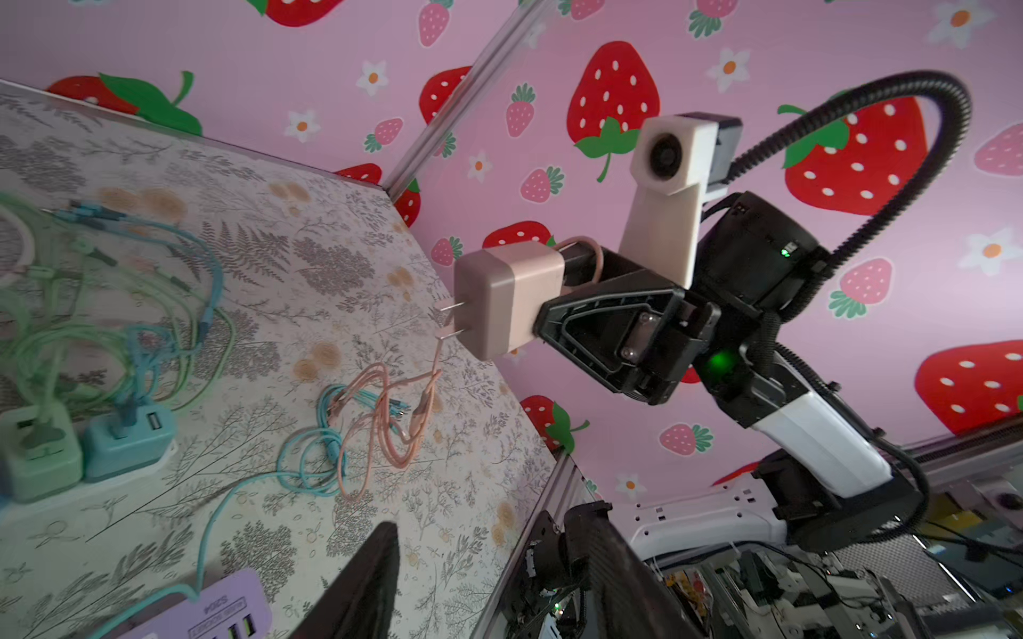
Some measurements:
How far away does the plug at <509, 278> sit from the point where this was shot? Maybe 152 mm.
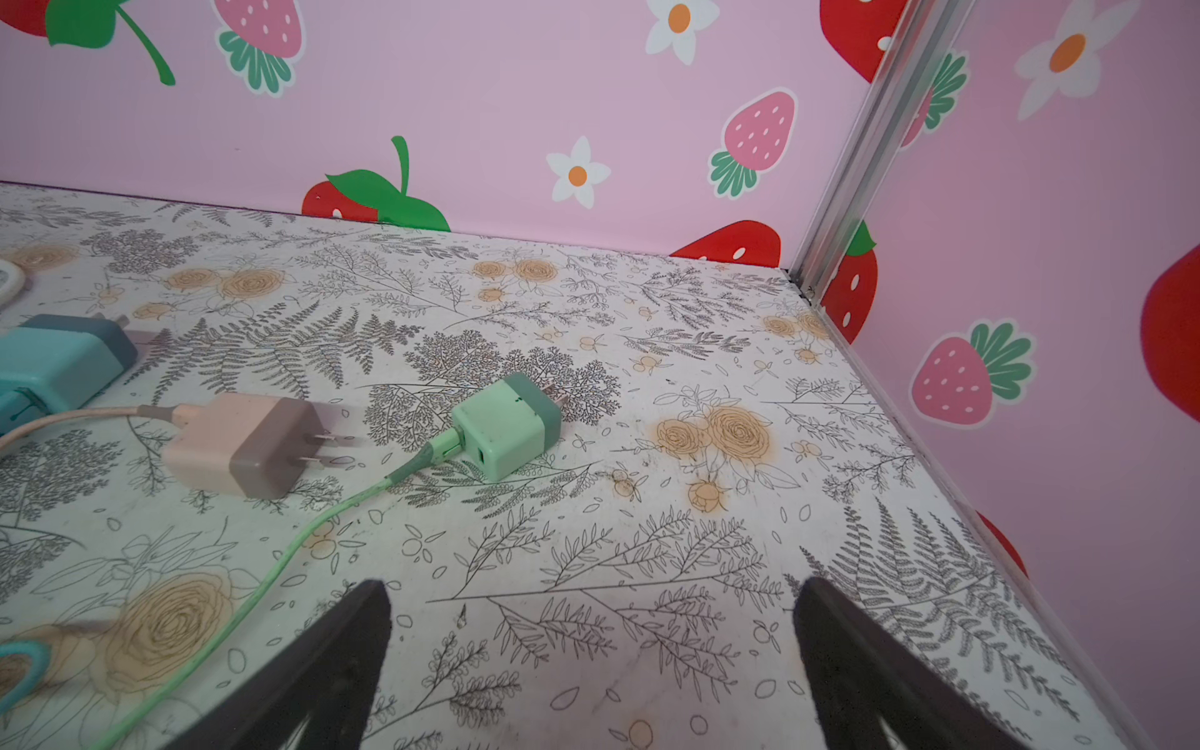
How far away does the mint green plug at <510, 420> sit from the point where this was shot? Maybe 219 mm.
